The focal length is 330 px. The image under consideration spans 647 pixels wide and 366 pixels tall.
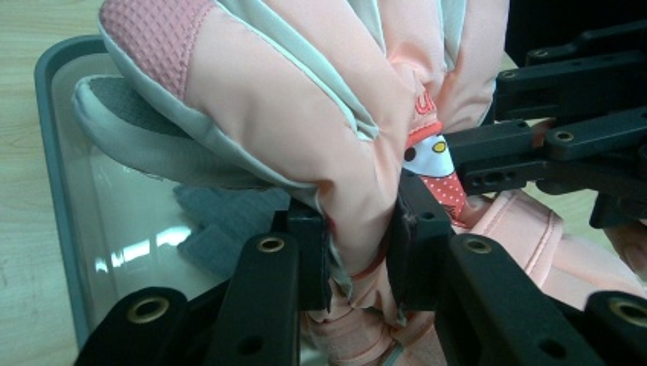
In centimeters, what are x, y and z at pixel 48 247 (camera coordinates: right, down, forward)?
(-18.0, 4.2, 21.5)

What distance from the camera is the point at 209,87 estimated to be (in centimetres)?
6.0

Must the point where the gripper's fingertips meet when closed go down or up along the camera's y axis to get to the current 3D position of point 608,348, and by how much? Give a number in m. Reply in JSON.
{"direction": "down", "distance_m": 0.018}

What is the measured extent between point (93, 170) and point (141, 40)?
237mm

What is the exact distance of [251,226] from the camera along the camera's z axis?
0.894 ft

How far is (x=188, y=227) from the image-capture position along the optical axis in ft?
0.831

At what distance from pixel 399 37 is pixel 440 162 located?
49mm

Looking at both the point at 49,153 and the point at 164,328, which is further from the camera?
the point at 49,153

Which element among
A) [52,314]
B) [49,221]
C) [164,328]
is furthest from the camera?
[49,221]

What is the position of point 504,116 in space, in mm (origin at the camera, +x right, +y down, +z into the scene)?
(82, -30, 149)

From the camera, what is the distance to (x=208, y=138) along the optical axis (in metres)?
0.067

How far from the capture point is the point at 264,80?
2.43 inches

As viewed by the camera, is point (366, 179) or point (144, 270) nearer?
point (366, 179)

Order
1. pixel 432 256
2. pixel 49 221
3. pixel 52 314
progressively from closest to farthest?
1. pixel 432 256
2. pixel 52 314
3. pixel 49 221

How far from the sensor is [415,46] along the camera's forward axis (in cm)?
9.0

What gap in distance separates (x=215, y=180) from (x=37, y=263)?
0.206m

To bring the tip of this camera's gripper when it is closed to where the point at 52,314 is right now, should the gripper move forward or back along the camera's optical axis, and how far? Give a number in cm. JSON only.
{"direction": "forward", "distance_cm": 8.5}

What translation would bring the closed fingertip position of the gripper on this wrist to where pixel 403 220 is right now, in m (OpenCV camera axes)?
(0.009, 0.001, -0.036)

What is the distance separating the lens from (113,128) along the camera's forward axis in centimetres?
7.4

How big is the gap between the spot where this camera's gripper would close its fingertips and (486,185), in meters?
0.057

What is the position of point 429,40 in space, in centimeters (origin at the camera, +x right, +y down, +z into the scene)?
(3.0, -4.0, 9.2)

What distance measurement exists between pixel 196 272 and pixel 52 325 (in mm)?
84

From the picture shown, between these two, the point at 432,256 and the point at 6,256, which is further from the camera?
the point at 6,256

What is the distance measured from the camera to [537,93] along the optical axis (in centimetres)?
14.1

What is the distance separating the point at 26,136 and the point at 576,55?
0.343m

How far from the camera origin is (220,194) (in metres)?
0.277
